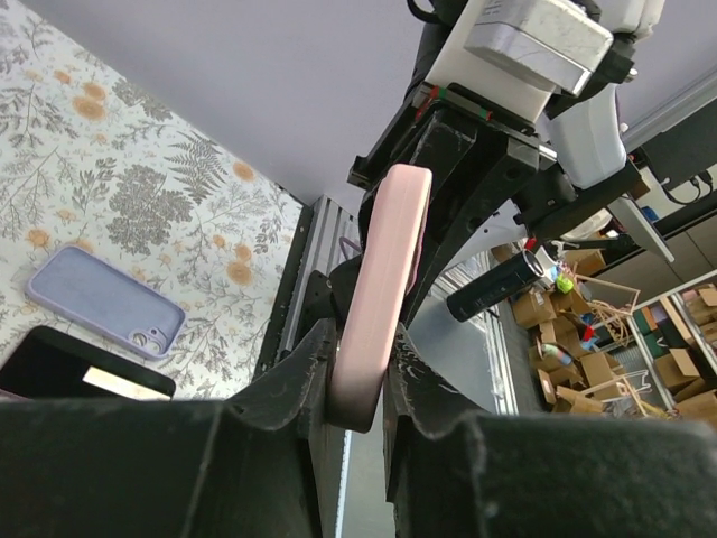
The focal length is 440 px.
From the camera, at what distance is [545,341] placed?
125.23 inches

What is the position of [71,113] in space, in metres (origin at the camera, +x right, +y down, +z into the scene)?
(-0.382, -0.211, 0.571)

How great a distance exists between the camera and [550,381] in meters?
3.05

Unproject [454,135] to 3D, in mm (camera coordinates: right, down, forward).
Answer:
(43, -63, 199)

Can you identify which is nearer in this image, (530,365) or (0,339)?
(0,339)

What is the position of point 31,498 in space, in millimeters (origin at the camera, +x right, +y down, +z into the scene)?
(-23, 16, 30)

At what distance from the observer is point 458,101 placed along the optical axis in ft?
0.66

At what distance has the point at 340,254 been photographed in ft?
2.66

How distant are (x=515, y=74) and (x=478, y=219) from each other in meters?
0.07

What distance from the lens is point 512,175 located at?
21.2cm

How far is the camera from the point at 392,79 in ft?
2.37

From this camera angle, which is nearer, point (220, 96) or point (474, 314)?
point (220, 96)

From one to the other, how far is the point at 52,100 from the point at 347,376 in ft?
2.15

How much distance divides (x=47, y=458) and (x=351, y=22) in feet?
2.47

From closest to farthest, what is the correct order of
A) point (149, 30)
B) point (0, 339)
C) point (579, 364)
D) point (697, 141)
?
point (0, 339), point (149, 30), point (697, 141), point (579, 364)

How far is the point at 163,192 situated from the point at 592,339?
3.51 meters

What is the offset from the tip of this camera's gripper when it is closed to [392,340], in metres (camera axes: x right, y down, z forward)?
(0.010, -0.003, -0.041)

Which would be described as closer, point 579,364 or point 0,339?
point 0,339

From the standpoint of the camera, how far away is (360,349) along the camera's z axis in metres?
0.10

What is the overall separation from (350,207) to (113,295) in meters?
0.52

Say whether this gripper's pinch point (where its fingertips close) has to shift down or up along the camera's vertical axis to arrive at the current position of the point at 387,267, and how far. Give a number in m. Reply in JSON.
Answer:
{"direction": "up", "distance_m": 0.021}

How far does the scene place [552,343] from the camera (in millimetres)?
3179

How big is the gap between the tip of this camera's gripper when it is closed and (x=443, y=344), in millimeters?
773

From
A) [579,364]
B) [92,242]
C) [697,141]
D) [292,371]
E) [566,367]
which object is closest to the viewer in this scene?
[292,371]

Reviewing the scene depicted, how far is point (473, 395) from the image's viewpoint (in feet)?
2.87

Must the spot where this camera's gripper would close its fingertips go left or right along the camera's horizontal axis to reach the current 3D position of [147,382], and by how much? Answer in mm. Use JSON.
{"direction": "left", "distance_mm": 219}

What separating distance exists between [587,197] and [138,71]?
698 millimetres
